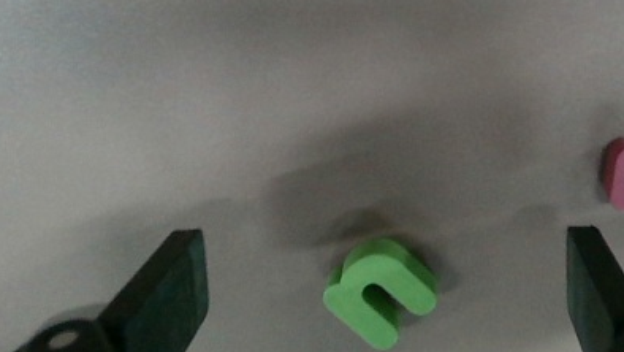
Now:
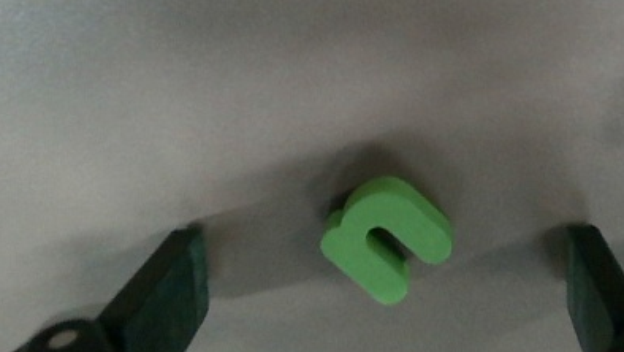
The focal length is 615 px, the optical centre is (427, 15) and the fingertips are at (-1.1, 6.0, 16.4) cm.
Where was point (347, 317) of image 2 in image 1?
out of view
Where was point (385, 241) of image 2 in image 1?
[379, 297]
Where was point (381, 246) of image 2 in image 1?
[376, 302]
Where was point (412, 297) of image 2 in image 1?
[402, 343]
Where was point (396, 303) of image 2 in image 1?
[388, 349]
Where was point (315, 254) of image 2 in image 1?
[317, 302]
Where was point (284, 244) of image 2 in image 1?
[286, 286]
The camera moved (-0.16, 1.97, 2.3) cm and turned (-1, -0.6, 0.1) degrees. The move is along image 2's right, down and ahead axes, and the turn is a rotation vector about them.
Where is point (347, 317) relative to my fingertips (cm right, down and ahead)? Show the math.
Same point in image 1: out of view, so can't triangulate
Depth by eye ≈ 14.8 cm
Right of the camera = (x - centre x) * depth / focal length = (347 - 427) * 14.8 / 615 = -1.9 cm
Down from the camera = (y - centre y) * depth / focal length = (317 - 15) * 14.8 / 615 = 7.3 cm
From the fingertips = (right, down, depth) - fingertips = (-1.9, 7.3, 14.8) - (-1.1, 6.0, 16.4) = (-0.8, 1.3, -1.6) cm
Between the fingers? maybe
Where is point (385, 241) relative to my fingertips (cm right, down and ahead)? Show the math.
Same point in image 1: (379, 297)
Lens distortion: small
Without the rotation = (379, 297) rotated by (1, 0.6, -0.1) degrees = (386, 284)
Shift in y = 284 - 241 = 43 px
Pixels from centre = 284 - 15 = 269 px
Depth = (focal length * move down - pixels from centre * move ahead) / shift = (615 * 1.97 - 269 * 2.3) / 43 = (1211.55 - 618.7) / 43 = 592.85 / 43 = 13.8 cm
Right of the camera = (x - centre x) * depth / focal length = (385 - 427) * 13.8 / 615 = -0.9 cm
Down from the camera = (y - centre y) * depth / focal length = (241 - 15) * 13.8 / 615 = 5.1 cm
From the fingertips = (right, down, depth) - fingertips = (-0.9, 5.1, 13.8) - (-1.1, 6.0, 16.4) = (0.2, -0.9, -2.6) cm
Between the fingers? maybe
